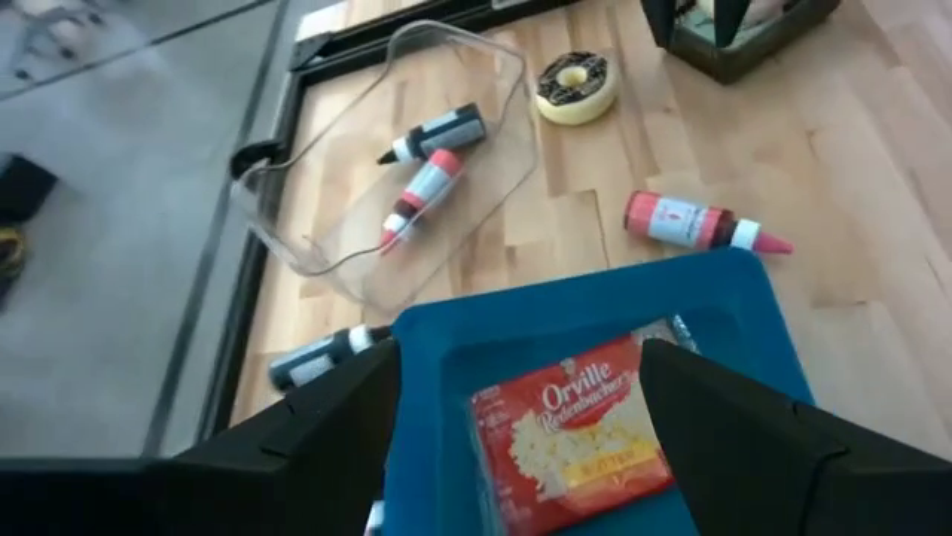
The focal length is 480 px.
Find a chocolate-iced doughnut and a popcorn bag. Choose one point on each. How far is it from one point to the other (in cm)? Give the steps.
Chocolate-iced doughnut: at (576, 91), depth ≈ 46.5 cm
Popcorn bag: at (570, 448), depth ≈ 32.7 cm
Offset in the image plane ≈ 29.7 cm
Depth offset = 46.5 - 32.7 = 13.8 cm
Total distance = sqrt(offset in the image plane^2 + depth offset^2) = sqrt(29.7^2 + 13.8^2) = 32.7 cm
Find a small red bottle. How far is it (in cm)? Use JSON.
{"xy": [686, 224], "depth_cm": 36.3}
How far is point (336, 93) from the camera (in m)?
0.646
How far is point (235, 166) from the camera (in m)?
0.584
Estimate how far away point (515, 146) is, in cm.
49.6
